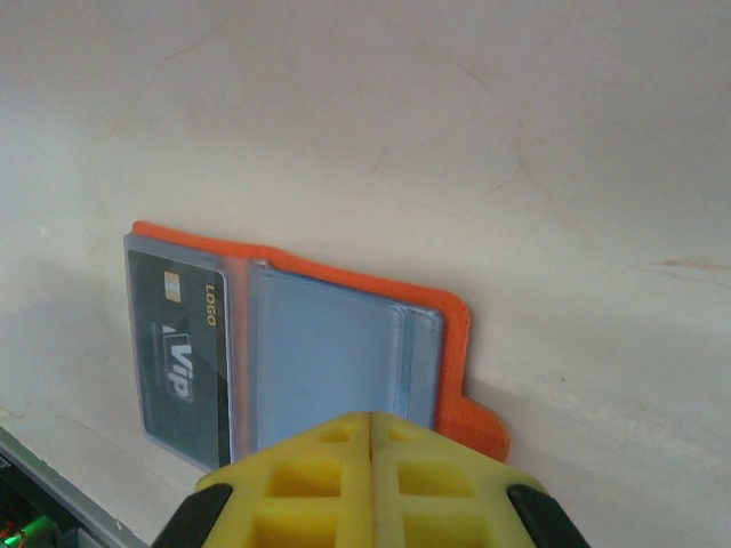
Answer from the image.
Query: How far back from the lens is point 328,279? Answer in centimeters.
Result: It's 14.1 cm away.
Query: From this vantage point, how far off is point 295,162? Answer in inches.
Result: Roughly 5.6 in.
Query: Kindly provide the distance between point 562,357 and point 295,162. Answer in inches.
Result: I get 3.8 in.
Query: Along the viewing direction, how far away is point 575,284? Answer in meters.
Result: Around 0.109 m.
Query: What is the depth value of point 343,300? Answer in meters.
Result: Looks like 0.133 m.
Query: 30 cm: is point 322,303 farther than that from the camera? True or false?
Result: False
